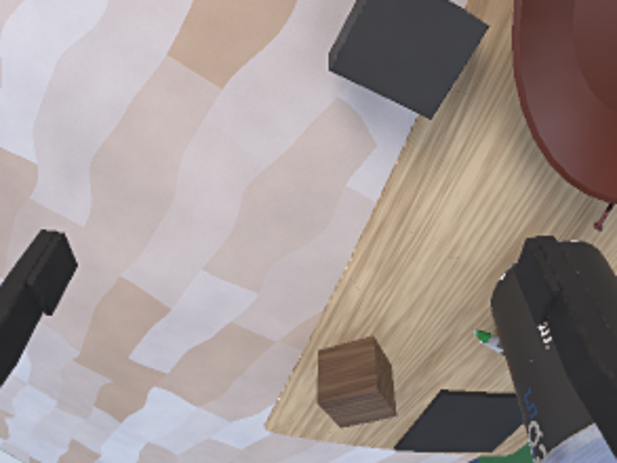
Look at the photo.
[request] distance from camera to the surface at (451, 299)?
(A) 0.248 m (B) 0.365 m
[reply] (A)
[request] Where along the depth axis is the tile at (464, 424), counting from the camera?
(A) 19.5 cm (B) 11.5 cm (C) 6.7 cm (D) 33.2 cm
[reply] (D)
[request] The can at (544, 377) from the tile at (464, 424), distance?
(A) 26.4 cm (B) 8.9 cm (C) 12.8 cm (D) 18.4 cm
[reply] (D)
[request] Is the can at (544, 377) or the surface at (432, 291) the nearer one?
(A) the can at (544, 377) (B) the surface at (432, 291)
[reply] (A)
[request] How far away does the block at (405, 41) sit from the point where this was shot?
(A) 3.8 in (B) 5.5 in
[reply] (B)
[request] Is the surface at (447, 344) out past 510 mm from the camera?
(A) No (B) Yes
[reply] (A)
